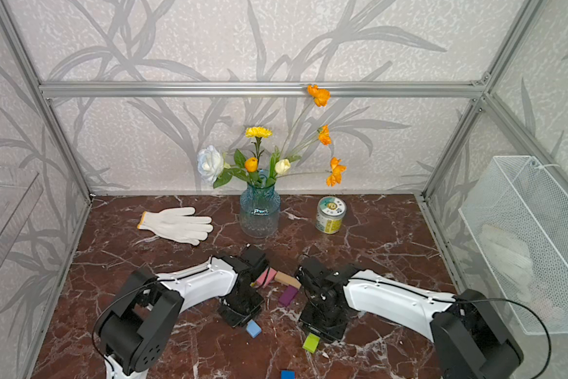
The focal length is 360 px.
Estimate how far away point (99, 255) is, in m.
1.08
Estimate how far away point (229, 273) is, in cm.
67.1
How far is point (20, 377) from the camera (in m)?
0.90
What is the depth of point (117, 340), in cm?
51.8
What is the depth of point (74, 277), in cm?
102.7
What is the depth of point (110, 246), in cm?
110.1
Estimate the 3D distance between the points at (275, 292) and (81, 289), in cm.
54.3
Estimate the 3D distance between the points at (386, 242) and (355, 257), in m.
0.12
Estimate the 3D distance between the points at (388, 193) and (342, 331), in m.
0.65
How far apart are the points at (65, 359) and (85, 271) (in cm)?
25.3
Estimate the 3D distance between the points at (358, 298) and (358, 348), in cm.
33.2
